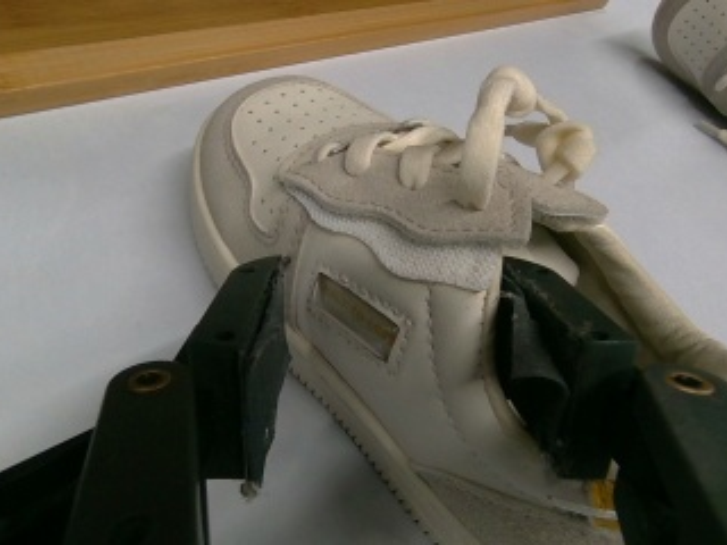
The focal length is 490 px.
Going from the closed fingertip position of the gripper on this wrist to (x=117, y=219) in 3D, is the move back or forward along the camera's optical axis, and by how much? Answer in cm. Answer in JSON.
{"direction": "forward", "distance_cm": 3.6}

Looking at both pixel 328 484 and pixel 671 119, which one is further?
pixel 671 119

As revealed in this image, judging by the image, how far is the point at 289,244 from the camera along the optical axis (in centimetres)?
10.6

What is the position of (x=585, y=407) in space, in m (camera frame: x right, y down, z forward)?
(0.033, 0.020, 0.075)

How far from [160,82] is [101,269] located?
0.086 metres

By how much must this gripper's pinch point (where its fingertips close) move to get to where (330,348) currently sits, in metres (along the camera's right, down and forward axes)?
(-0.013, 0.008, -0.010)

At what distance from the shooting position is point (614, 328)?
0.250ft

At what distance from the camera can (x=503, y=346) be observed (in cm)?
8.7

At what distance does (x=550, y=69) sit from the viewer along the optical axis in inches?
11.31

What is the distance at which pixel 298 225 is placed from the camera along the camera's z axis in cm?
10.2

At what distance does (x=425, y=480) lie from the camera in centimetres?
9.5

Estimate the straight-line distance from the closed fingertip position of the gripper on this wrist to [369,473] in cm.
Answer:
4.7

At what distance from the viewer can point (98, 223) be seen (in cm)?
14.7

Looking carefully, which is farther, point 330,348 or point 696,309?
point 696,309

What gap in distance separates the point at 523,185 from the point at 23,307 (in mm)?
128

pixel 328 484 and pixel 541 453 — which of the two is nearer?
pixel 541 453

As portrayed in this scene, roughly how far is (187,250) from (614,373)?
0.398 ft

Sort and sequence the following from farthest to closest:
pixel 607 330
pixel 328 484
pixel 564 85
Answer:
pixel 564 85, pixel 328 484, pixel 607 330

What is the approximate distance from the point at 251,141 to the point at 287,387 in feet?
0.222

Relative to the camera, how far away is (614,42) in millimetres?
335

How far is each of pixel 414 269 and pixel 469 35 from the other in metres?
0.244

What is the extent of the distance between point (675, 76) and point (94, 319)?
364mm

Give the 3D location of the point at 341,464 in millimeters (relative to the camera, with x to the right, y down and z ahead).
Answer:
(-6, 50, 128)

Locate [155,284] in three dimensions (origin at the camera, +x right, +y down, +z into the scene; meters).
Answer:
(-0.060, 0.004, 0.141)

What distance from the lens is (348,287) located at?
0.093 m

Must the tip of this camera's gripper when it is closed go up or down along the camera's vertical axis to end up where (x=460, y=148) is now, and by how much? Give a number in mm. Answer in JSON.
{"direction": "up", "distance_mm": 35}

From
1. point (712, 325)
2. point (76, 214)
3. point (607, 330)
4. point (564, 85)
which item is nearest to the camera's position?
point (607, 330)
